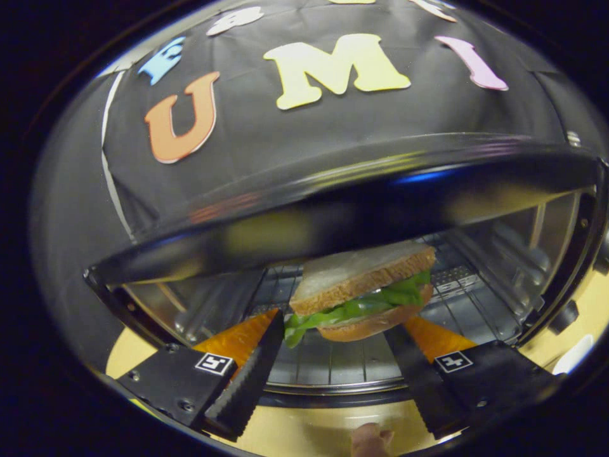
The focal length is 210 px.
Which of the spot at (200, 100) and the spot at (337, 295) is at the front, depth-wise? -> spot at (337, 295)
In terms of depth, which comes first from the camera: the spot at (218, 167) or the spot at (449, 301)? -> spot at (449, 301)
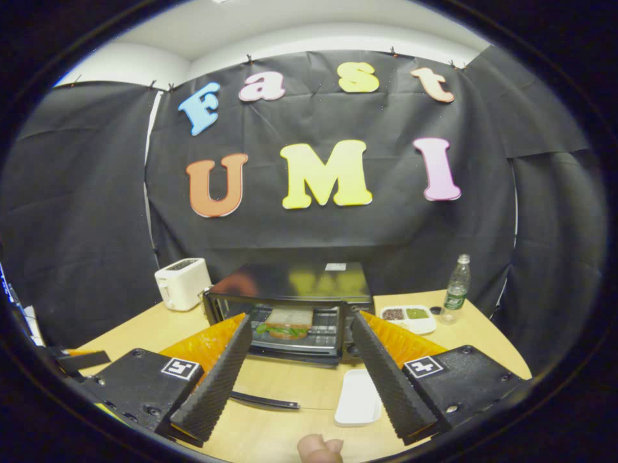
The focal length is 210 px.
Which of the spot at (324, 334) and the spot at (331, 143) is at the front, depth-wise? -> spot at (324, 334)
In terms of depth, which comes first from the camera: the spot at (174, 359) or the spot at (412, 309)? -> spot at (174, 359)
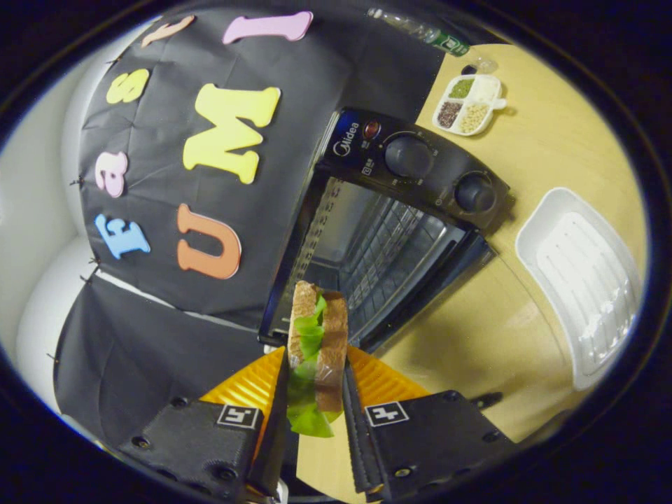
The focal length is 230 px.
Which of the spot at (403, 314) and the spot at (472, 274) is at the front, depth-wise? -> spot at (472, 274)
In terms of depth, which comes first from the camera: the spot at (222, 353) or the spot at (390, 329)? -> spot at (390, 329)
